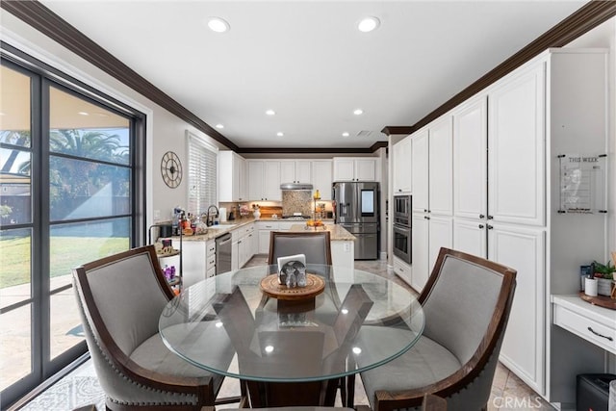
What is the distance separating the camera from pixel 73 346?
2.11m

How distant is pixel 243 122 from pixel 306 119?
1065 millimetres

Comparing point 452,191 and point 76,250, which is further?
point 452,191

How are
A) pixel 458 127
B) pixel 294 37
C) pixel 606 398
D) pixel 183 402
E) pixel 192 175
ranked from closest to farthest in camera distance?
pixel 183 402, pixel 606 398, pixel 294 37, pixel 458 127, pixel 192 175

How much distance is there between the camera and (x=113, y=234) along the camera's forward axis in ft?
8.55

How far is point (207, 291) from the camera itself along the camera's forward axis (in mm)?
1777

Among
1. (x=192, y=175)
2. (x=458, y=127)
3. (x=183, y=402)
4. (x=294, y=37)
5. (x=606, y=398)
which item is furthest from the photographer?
(x=192, y=175)

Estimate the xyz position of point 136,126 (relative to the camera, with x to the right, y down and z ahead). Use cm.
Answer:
(-193, -89, 290)

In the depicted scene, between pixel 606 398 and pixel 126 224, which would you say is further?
pixel 126 224

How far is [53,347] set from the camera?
1.98 meters

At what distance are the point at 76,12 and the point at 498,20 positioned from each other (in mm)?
2895

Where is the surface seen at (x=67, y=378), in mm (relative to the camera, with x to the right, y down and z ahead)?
(-1753, 1265, 1884)

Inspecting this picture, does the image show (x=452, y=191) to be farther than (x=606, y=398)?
Yes

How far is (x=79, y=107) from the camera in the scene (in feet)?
7.26

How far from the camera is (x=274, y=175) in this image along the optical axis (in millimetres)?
6355

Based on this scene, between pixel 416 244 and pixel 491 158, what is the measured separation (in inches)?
68.2

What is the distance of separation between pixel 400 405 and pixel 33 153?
265cm

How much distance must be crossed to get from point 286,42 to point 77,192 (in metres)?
2.15

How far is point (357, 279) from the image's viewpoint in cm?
199

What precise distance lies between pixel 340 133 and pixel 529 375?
165 inches

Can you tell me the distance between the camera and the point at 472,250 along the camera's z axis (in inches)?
92.7

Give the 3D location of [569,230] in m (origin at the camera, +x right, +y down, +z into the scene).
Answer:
(1.62, 0.16, 1.60)

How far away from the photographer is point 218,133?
4941 millimetres
